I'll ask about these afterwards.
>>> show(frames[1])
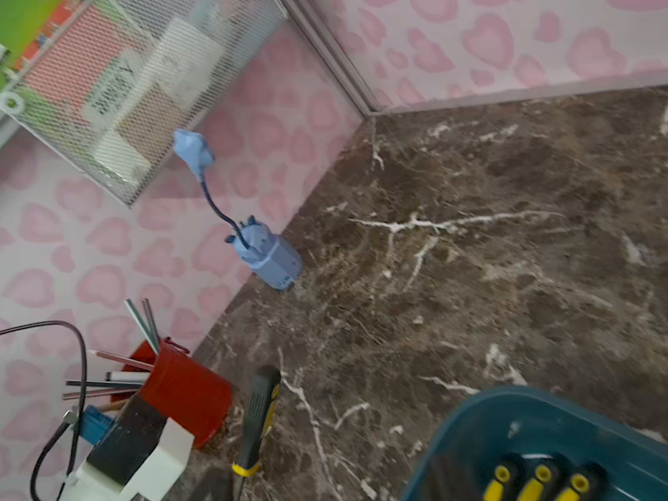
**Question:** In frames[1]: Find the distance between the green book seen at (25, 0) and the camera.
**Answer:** 0.474 metres

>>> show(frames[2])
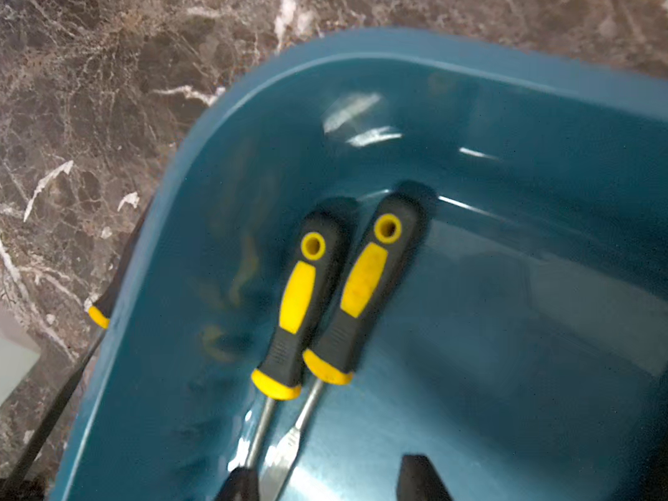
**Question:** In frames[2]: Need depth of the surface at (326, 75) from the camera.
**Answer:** 0.095 metres

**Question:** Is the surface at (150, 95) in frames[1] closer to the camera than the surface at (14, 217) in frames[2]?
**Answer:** no

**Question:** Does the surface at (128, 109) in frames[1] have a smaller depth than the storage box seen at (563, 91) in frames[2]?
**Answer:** no

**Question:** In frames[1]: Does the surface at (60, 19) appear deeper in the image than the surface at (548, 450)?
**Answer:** yes

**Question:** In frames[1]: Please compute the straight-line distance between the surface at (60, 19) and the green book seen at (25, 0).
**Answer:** 0.036 metres

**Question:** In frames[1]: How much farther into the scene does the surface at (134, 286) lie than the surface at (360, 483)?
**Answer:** 0.311 metres

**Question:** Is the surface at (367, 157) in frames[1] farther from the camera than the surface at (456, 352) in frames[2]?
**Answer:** yes

